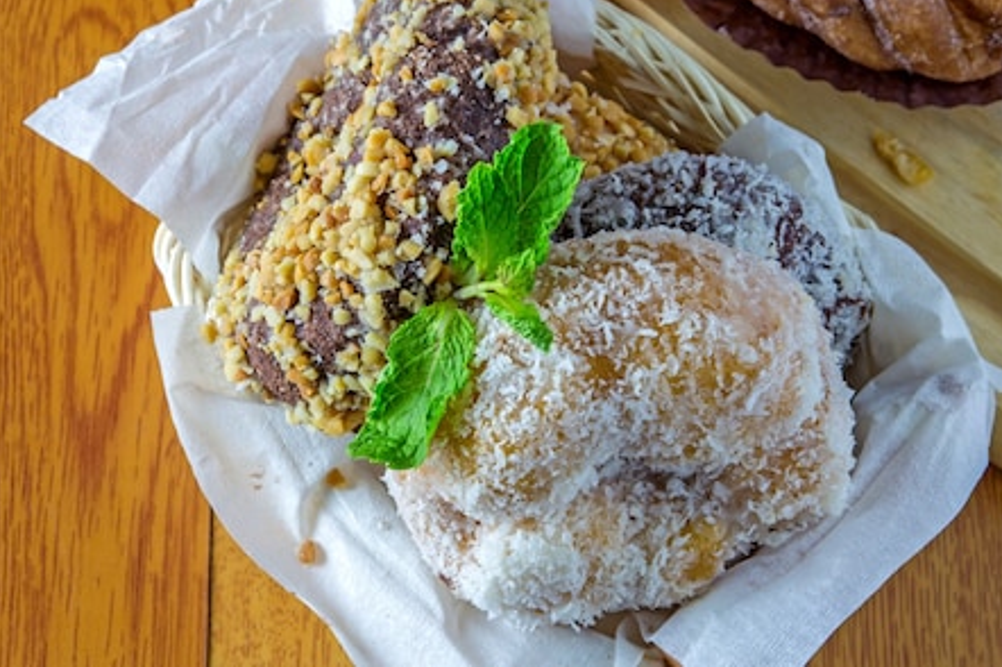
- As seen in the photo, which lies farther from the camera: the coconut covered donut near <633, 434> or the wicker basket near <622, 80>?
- The wicker basket
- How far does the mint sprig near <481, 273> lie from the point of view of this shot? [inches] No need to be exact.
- About 17 in
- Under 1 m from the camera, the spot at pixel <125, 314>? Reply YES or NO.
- YES
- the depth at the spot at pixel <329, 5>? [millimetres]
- About 489 mm
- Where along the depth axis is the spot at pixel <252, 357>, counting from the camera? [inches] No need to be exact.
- About 18 in
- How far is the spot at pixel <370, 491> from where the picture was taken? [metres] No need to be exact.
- About 0.47 m
